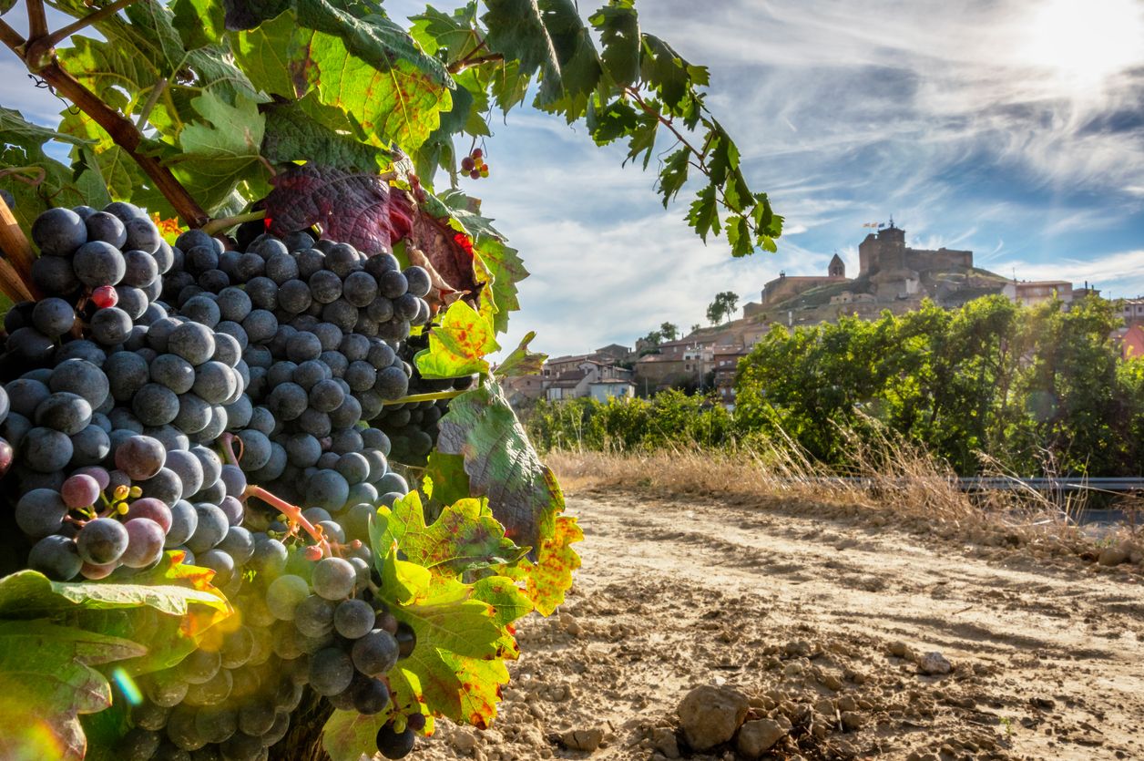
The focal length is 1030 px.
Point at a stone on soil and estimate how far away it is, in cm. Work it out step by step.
Position in the image: (711, 715)
Opposite edges: (683, 736), (741, 694)
Size in the image = √((741 − 683)² + (736 − 694)²) = 72 px
True size ≈ 11.0 cm
Depth = focal length × true size / size in the image = 1030 × 11.0 / 72 = 157.4 cm
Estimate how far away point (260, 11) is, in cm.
113.8
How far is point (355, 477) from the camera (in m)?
1.055
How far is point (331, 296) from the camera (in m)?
1.085
